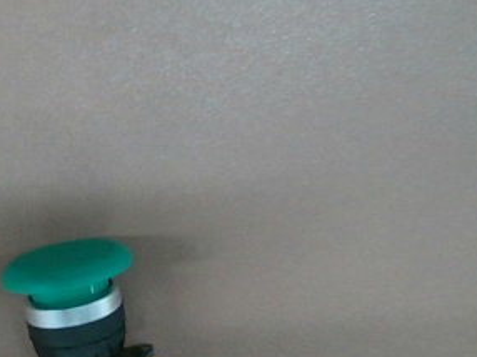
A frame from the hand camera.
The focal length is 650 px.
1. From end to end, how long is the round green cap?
Roughly 4.0 centimetres.
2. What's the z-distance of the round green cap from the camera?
Roughly 19.2 centimetres.
